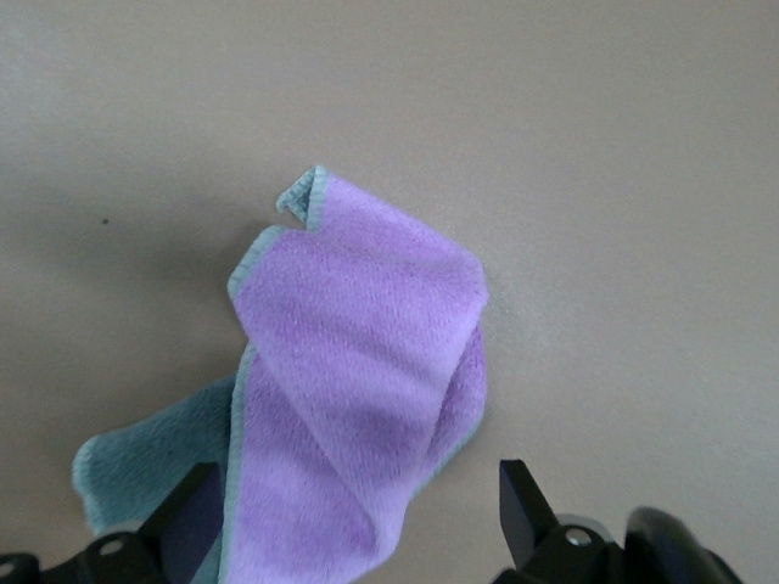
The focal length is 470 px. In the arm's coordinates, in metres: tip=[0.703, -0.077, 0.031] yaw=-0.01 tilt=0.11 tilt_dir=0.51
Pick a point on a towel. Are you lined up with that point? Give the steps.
Towel: at (358, 394)
Spot straight below the gripper: (361, 462)
Error right in the image ≈ 0.000 m
Error up in the image ≈ 0.024 m
Image right, in the arm's axes = (cos(yaw), sin(yaw)) = (cos(-0.01), sin(-0.01)) = (1.000, -0.010)
Image up, in the arm's axes = (-sin(yaw), cos(yaw)) = (0.010, 1.000)
Move = error right × image right + error up × image up = 0.000 × (1.000, -0.010) + 0.024 × (0.010, 1.000) = (0.000, 0.024) m
New position = tip + move = (0.703, -0.077) + (0.000, 0.024) = (0.703, -0.053) m
Length of the move = √(0.000² + 0.024²) = 0.024 m
Lined up (within 0.02 m)? 0.024 ≥ 0.02, so no
